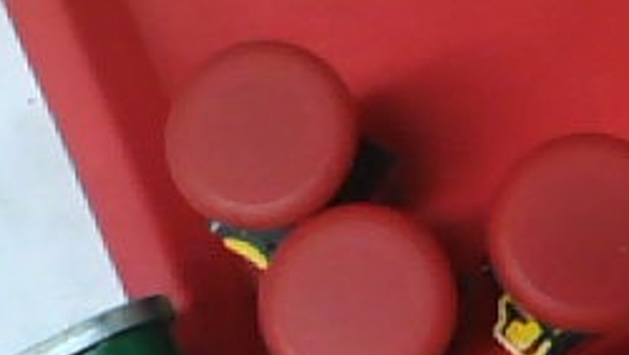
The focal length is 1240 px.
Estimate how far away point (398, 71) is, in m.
0.321
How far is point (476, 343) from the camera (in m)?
0.306
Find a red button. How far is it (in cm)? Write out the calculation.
Pixel: (262, 134)
Edge pixels: (167, 134), (358, 134)
Size in pixels = 358 - 167 = 191 px
True size ≈ 3.8 cm
Depth = focal length × true size / size in pixels = 1240 × 3.8 / 191 = 24.7 cm
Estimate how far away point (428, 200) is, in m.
0.315
